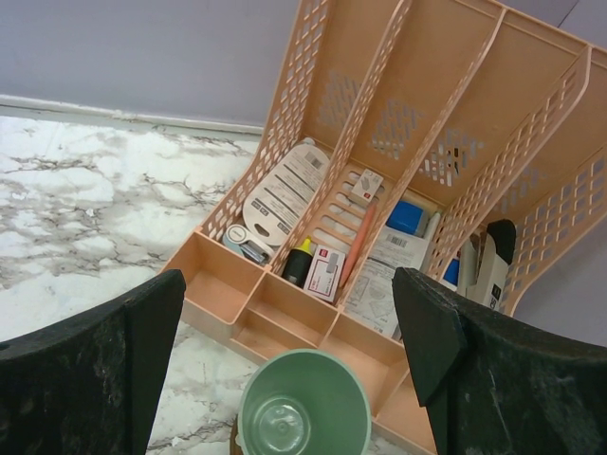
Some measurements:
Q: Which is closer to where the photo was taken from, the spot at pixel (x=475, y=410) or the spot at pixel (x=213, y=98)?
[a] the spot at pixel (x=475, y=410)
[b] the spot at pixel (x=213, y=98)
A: a
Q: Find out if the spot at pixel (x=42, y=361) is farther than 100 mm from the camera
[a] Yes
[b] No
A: b
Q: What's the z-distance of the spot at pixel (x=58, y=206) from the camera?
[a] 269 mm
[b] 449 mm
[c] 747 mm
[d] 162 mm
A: b
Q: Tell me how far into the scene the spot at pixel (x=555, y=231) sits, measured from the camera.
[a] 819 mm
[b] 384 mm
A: b
